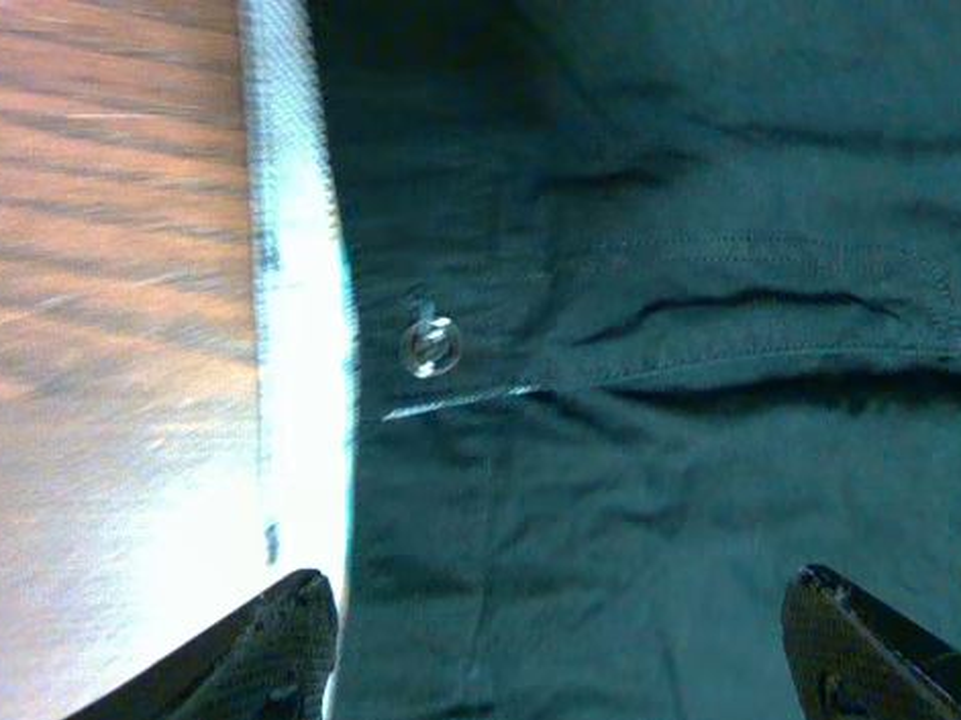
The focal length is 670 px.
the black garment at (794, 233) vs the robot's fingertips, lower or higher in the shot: higher
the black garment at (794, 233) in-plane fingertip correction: right 7.6 centimeters, up 1.7 centimeters
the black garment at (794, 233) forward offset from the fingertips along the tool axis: 14.3 centimeters
